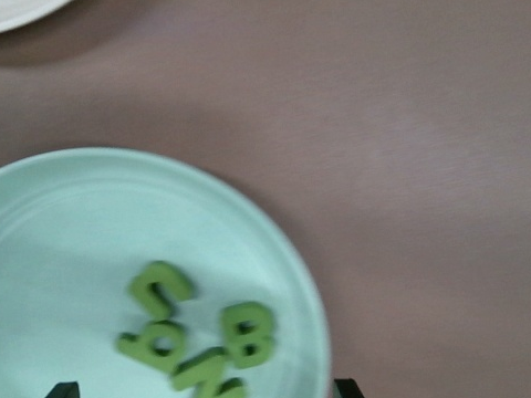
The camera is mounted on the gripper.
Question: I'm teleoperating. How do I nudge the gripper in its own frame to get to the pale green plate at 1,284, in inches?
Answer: Should be 4.1in left, 1.1in up and 2.0in forward.

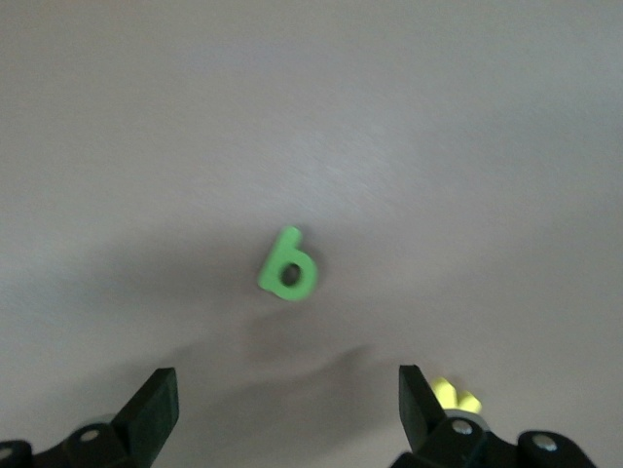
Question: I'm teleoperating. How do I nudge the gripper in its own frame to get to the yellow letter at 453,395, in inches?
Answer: Should be 3.2in right, 0.8in down and 0.7in forward.

